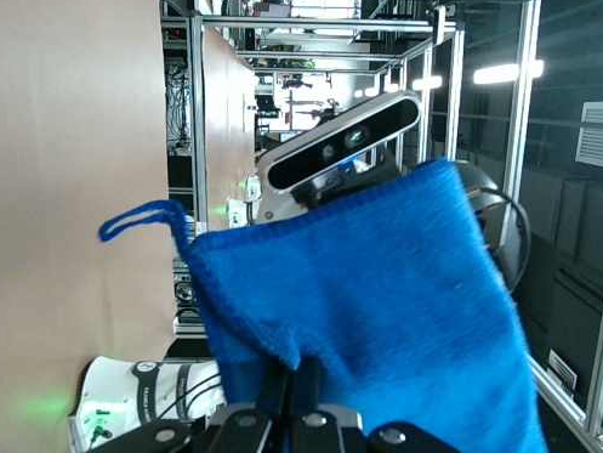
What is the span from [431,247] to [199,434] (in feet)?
0.32

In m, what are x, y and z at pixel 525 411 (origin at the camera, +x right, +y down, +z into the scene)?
(0.081, 0.067, 0.166)

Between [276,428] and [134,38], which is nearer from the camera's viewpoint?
[276,428]

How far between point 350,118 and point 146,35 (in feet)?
3.88

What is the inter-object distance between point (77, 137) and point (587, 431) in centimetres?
127.6

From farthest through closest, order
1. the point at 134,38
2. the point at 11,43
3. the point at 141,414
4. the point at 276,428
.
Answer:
the point at 134,38, the point at 141,414, the point at 11,43, the point at 276,428

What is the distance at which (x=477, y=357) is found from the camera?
163 mm

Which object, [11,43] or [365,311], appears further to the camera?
[11,43]

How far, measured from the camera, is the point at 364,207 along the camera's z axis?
0.549 feet

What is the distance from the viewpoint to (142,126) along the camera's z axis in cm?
128.5

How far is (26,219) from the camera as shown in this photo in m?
0.74

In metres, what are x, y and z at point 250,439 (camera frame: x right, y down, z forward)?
(-0.012, 0.050, 0.110)

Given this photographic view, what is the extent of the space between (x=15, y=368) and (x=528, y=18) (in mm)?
1544

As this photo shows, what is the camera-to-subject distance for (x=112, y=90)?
1.07 meters

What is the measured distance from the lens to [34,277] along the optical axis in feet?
2.51

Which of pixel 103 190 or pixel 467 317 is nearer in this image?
pixel 467 317

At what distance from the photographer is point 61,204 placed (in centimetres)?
85.2

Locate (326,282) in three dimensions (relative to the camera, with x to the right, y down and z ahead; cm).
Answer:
(0.9, 1.9, 16.2)

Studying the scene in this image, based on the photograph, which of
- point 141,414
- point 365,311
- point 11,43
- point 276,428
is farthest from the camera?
point 141,414

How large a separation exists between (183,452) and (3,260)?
27.63 inches

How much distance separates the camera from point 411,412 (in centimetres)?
15.8

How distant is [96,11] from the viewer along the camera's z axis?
0.99 metres

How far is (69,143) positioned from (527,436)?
90.7 centimetres
